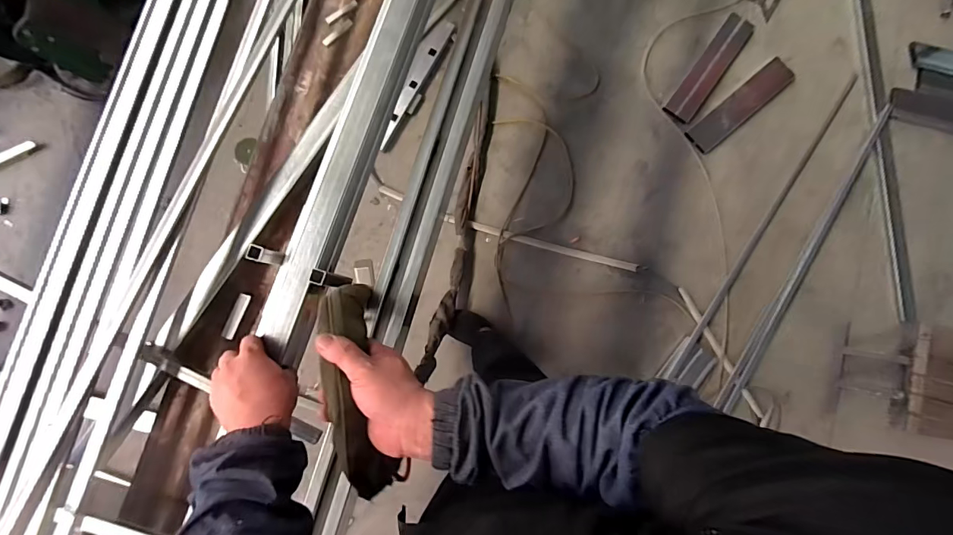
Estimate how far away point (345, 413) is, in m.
0.448
